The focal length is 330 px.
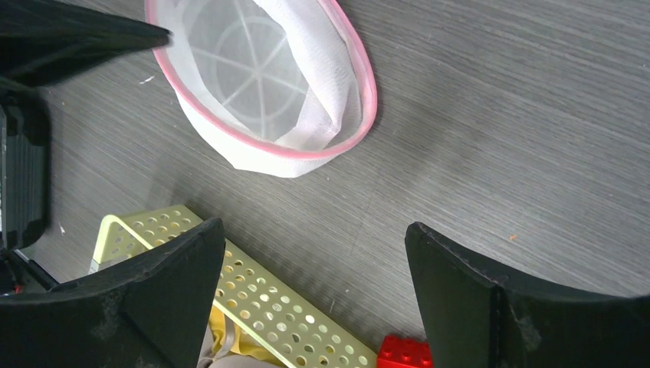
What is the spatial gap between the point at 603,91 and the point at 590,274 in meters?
0.126

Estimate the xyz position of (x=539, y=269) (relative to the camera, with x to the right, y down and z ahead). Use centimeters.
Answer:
(16.3, 6.1, 24.5)

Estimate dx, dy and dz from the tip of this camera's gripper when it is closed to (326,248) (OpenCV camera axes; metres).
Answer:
(0.008, 0.039, 0.165)

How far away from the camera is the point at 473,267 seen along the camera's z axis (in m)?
0.090

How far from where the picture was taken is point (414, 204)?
27.3cm

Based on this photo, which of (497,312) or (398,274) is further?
(398,274)

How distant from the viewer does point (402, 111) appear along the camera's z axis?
26.2 cm

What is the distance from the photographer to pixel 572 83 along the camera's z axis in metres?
0.215

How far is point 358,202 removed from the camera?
29.2 cm

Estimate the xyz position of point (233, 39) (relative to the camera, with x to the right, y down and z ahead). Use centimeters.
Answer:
(-8.2, -13.9, 30.9)

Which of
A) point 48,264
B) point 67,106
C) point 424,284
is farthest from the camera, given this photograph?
point 48,264

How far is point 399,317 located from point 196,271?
233 mm

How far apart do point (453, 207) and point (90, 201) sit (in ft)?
1.505

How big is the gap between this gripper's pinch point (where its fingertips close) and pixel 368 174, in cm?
14.4

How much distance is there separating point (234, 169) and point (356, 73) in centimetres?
15.6

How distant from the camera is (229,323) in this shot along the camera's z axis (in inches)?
12.68

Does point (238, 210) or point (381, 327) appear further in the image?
point (238, 210)

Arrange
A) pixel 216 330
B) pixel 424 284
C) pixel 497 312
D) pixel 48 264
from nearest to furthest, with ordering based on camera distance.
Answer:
1. pixel 497 312
2. pixel 424 284
3. pixel 216 330
4. pixel 48 264

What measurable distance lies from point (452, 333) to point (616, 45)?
22.1 cm

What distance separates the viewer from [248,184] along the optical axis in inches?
13.22

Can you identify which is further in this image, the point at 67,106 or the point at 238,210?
the point at 67,106

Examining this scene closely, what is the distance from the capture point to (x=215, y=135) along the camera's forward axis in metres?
0.306

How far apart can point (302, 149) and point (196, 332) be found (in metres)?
0.159

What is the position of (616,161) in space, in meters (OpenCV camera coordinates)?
(0.193, -0.017, 0.214)

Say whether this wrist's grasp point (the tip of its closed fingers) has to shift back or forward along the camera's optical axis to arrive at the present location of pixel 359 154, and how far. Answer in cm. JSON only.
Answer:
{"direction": "forward", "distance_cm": 13.4}

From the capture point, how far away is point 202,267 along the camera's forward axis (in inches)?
4.79

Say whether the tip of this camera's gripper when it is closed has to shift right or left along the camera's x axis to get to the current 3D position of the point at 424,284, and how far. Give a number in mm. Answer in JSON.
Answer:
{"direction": "right", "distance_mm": 42}
